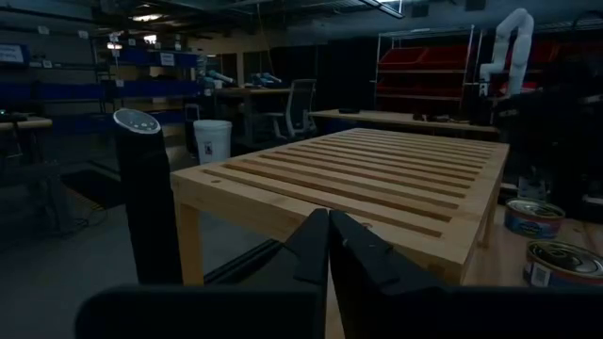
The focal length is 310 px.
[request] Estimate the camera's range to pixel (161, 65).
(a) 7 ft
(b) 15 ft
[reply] b
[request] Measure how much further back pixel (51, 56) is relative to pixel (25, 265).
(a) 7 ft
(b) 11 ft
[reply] a
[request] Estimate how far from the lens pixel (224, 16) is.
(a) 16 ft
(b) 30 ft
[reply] a
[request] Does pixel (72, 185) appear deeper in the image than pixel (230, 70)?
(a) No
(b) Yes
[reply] a
